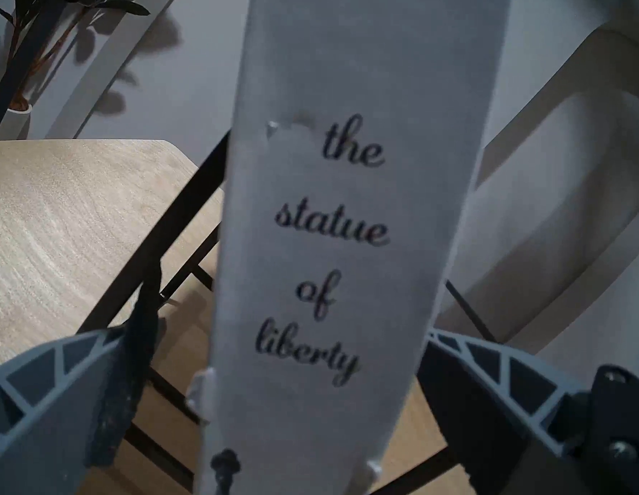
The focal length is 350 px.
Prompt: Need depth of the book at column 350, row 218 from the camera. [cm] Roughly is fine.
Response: 6cm

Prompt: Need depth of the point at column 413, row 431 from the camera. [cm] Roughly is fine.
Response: 37cm

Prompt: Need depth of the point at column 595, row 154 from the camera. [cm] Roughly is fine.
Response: 138cm

